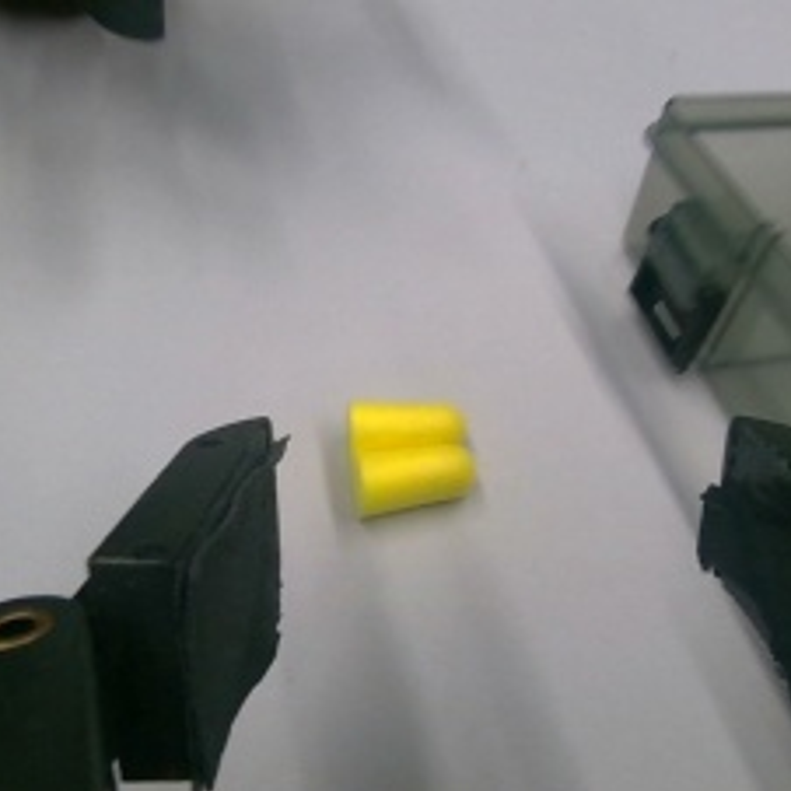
(1) Assess: is the small yellow foam earplug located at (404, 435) narrow enough for a finger spread of 0.5 inches?
[A] No [B] Yes
Solution: A
(2) From this view, does the small yellow cylinder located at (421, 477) appear narrower than 0.9 inches?
[A] Yes [B] No
Solution: A
